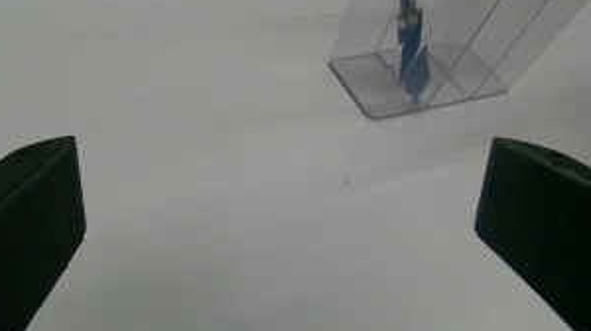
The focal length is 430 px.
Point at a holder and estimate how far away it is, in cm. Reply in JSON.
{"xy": [465, 22], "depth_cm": 22.0}
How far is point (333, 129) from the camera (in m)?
0.256
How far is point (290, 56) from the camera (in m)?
0.293
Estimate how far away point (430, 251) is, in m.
0.212
